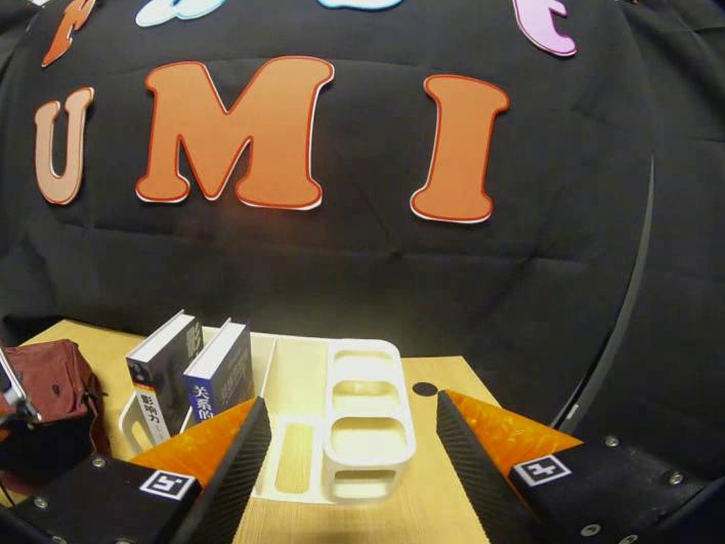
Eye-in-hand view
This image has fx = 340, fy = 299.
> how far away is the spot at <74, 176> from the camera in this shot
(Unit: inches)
18.4in.
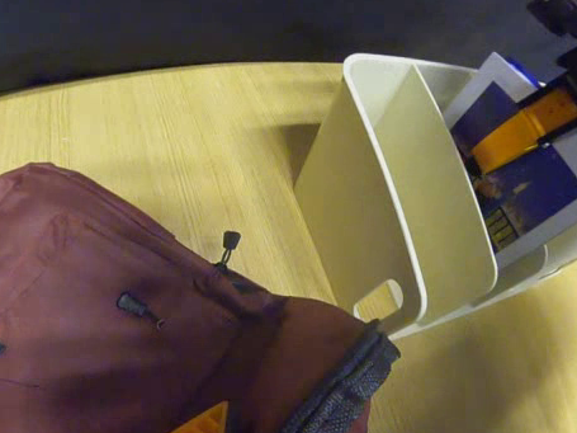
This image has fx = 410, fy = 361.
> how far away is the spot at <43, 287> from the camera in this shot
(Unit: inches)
9.8in.
